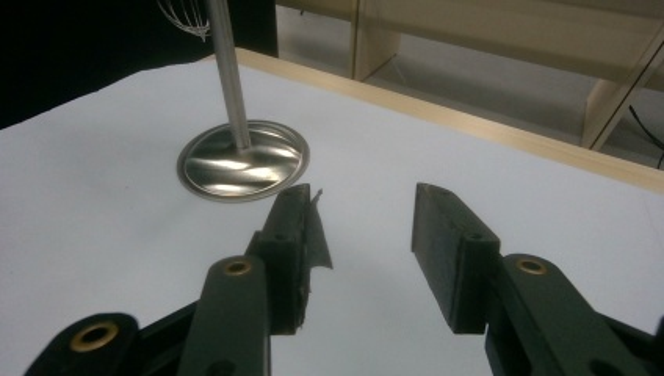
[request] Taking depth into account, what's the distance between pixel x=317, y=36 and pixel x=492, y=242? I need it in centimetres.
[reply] roughly 266.4 cm
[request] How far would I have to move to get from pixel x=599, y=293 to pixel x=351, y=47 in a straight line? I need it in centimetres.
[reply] roughly 178.3 cm
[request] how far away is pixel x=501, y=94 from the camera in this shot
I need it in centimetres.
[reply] roughly 194.5 cm
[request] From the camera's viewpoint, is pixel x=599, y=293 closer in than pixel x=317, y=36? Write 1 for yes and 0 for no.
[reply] 1
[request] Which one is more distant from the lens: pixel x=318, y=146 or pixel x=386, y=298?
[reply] pixel x=318, y=146
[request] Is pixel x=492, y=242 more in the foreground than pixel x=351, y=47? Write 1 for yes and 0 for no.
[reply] 1
